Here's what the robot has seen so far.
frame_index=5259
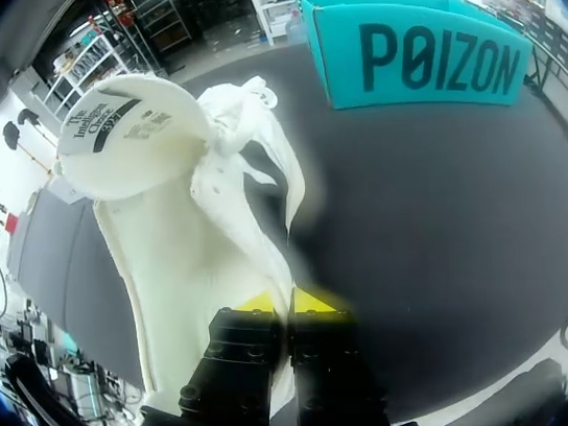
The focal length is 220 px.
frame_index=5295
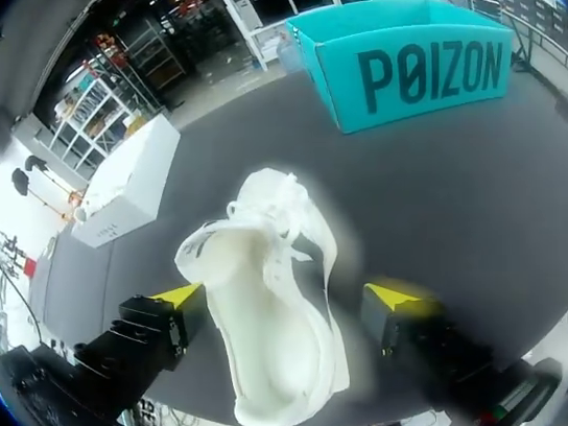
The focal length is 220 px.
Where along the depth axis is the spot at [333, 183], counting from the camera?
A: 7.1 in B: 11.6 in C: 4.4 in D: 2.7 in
B: 11.6 in
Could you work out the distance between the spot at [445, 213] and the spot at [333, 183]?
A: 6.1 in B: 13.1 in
A: 6.1 in
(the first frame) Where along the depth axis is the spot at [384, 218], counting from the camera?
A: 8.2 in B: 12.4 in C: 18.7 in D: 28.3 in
A: 8.2 in
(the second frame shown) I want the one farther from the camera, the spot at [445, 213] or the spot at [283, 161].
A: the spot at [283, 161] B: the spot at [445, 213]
A: the spot at [283, 161]
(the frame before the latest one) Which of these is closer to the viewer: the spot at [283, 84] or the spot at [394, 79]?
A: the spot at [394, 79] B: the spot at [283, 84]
A: the spot at [394, 79]
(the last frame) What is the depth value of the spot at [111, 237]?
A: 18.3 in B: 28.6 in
A: 18.3 in
